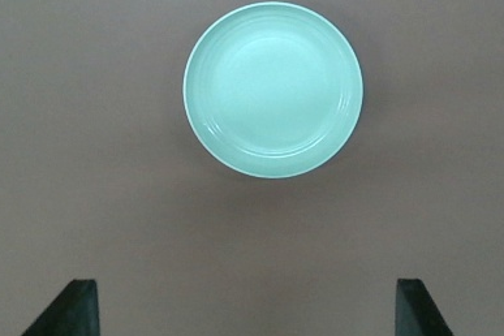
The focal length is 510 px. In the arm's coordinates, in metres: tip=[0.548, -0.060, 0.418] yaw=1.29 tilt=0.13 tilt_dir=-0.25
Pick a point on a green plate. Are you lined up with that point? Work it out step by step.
Green plate: pixel (271, 77)
Going straight down, the gripper lands at: (269, 76)
Error right in the picture ≈ 0.002 m
Error up in the picture ≈ -0.001 m
Picture right, in the arm's axes = (cos(yaw), sin(yaw)) = (cos(1.29), sin(1.29)) = (0.277, 0.961)
Picture up, in the arm's axes = (-sin(yaw), cos(yaw)) = (-0.961, 0.277)
Move = error right × picture right + error up × picture up = 0.002 × (0.277, 0.961) + (-0.001) × (-0.961, 0.277) = (0.002, 0.002) m
New position = tip + move = (0.548, -0.060) + (0.002, 0.002) = (0.550, -0.058) m
Distance to move = √(0.002² + 0.002²) = 0.003 m
Lined up (within 0.02 m)? 0.003 < 0.02, so yes
